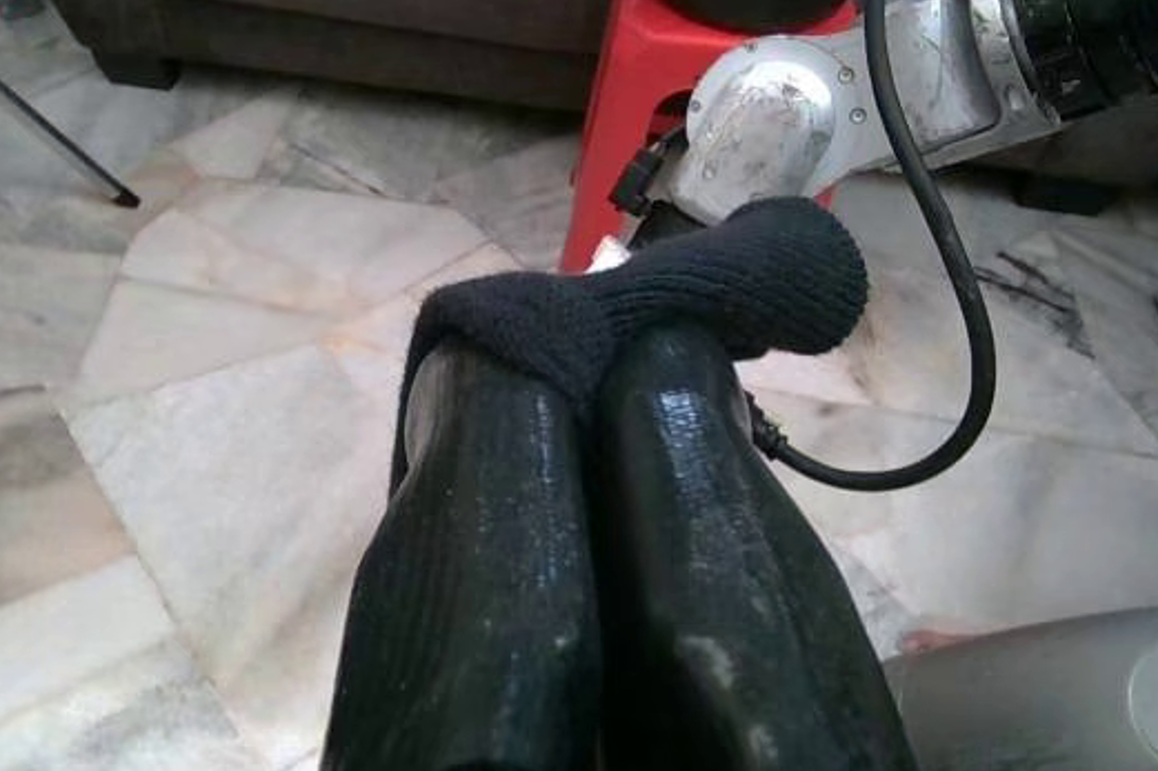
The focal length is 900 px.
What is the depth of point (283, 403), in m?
1.131
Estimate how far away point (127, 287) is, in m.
1.229
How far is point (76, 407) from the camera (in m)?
1.089
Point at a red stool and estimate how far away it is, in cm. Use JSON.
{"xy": [672, 58], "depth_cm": 94.6}
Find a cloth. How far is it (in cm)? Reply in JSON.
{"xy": [672, 292], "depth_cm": 8.7}
